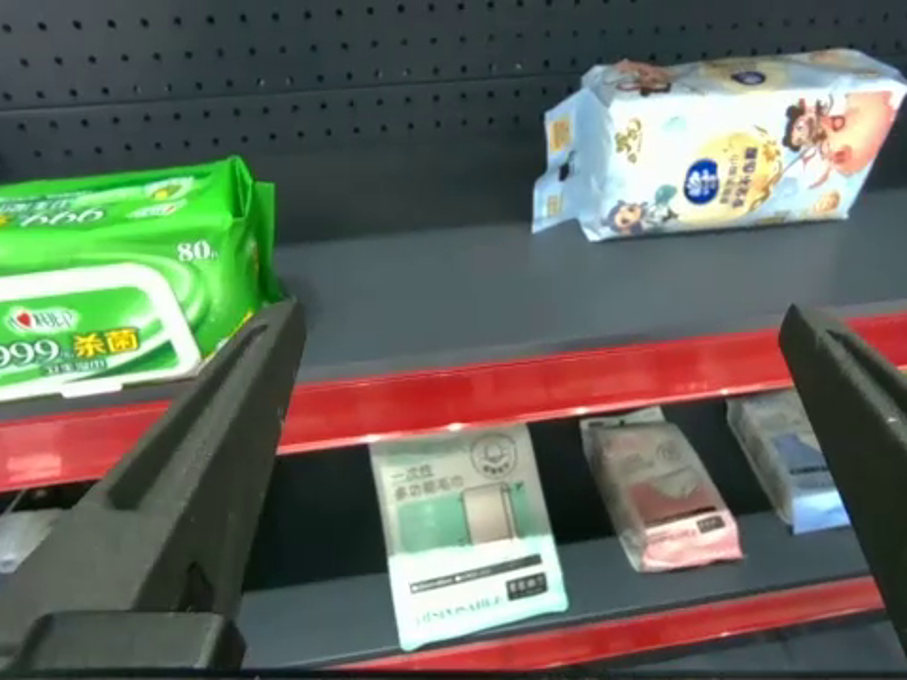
**is the pale blue pack at column 730, row 142 over 10 in wide**
No

**How far is the packet at column 473, row 560 from where the picture was taken? (Unit: inches) Number only.**
25.6

**how long the pale blue pack at column 730, row 142 in real life
(Unit: inches) Number only.**
9.0

